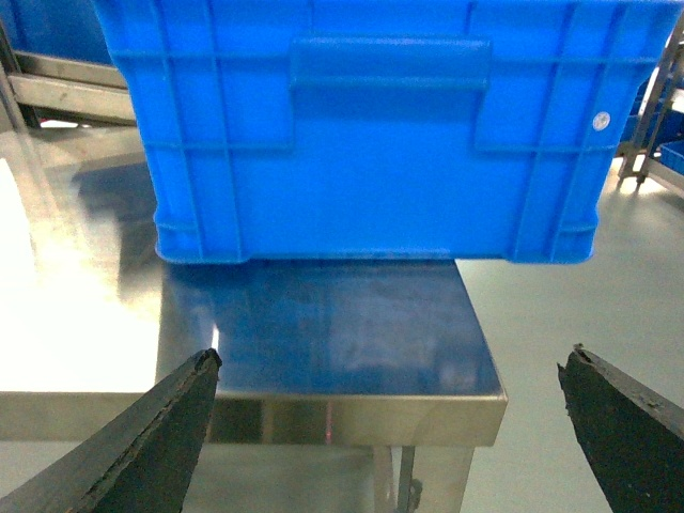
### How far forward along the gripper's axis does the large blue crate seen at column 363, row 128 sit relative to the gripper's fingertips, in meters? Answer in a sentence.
In the gripper's forward direction, the gap from the tips to the large blue crate seen at column 363, row 128 measures 0.19 meters.

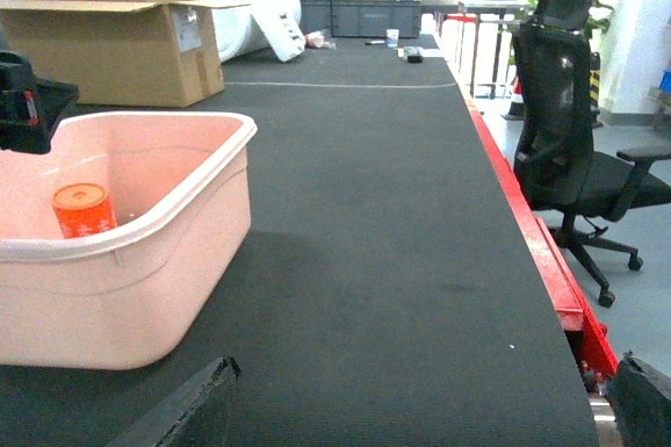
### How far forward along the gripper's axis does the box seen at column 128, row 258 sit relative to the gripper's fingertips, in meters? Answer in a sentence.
In the gripper's forward direction, the gap from the tips to the box seen at column 128, row 258 measures 0.21 meters.

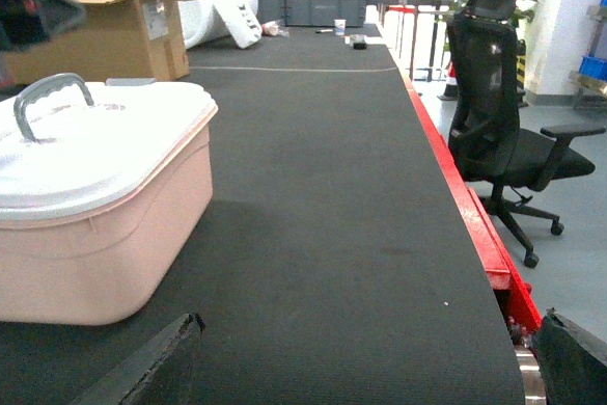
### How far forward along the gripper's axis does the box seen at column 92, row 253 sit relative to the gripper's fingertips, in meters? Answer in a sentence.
In the gripper's forward direction, the gap from the tips to the box seen at column 92, row 253 measures 0.20 meters.

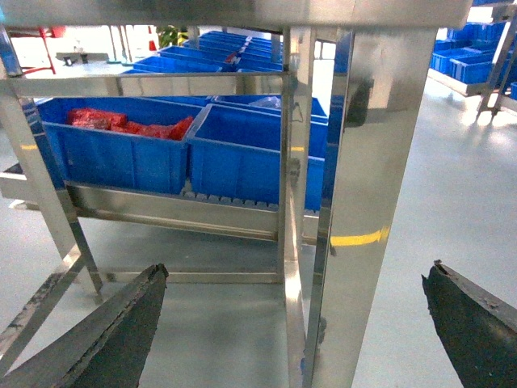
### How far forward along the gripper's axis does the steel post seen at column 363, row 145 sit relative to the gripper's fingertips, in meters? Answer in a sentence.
In the gripper's forward direction, the gap from the tips to the steel post seen at column 363, row 145 measures 0.08 meters.

